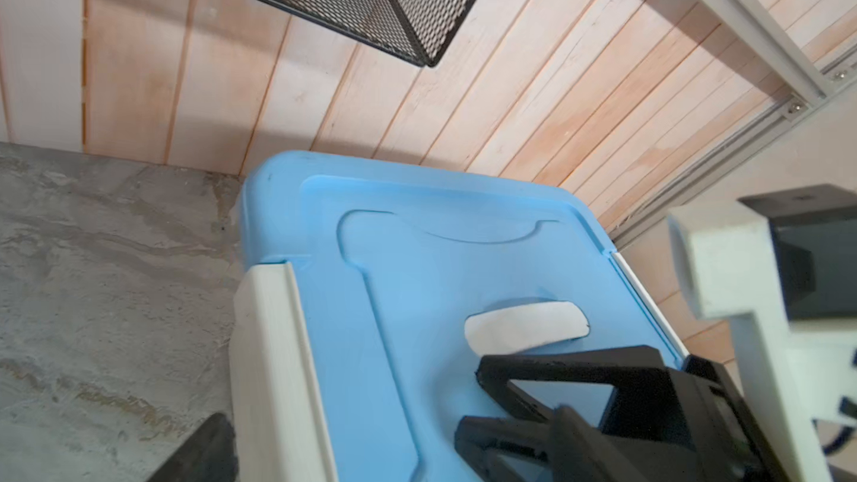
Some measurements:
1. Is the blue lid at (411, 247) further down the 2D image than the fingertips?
no
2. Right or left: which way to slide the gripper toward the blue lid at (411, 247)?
right
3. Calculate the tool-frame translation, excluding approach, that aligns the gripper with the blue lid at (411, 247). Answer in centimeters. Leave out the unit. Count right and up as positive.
[1.5, -4.1]
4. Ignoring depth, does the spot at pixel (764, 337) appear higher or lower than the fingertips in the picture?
higher
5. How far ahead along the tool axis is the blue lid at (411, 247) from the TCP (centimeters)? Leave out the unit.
13.9
